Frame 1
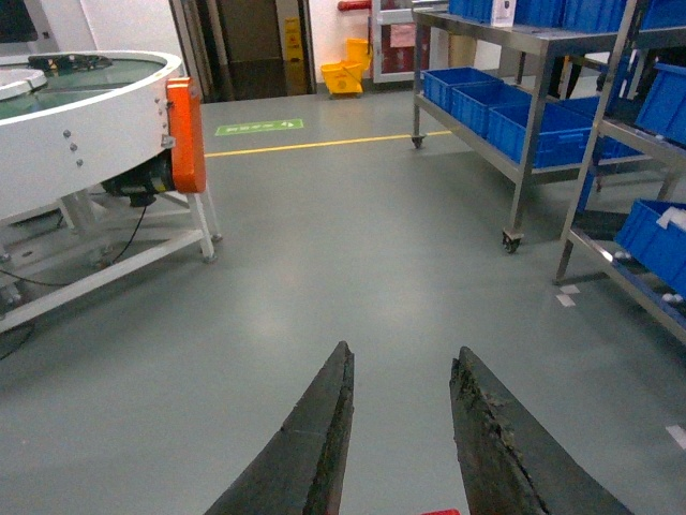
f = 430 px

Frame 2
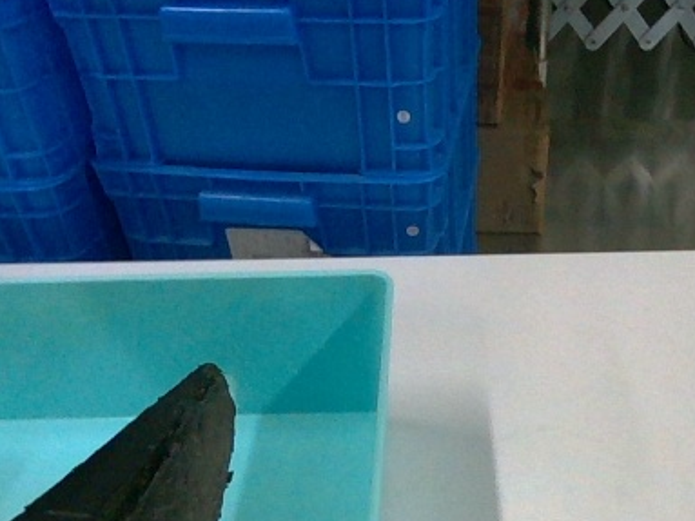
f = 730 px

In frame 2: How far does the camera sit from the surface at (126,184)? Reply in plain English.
The camera is separated from the surface at (126,184) by 2.2 feet.
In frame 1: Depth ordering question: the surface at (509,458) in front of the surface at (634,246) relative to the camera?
yes
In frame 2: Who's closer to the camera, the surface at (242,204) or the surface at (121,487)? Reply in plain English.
Between the surface at (121,487) and the surface at (242,204), the nearer to the camera turns out to be the surface at (121,487).
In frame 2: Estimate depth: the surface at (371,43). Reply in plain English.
The camera sees the surface at (371,43) at a depth of 1.8 feet.
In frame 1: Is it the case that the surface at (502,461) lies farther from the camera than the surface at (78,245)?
no
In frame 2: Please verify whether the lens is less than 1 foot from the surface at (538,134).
no
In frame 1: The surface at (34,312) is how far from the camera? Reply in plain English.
The surface at (34,312) has a depth from the camera of 5.2 feet.
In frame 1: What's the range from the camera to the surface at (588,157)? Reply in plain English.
Seen from the camera, the surface at (588,157) lies at a depth of 4.8 feet.
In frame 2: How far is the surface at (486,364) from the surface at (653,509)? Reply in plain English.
Taking depth into account, the surface at (486,364) and the surface at (653,509) are 0.5 feet apart.
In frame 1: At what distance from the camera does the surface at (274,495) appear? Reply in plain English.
Looking through the camera, the surface at (274,495) is about 0.2 feet away.
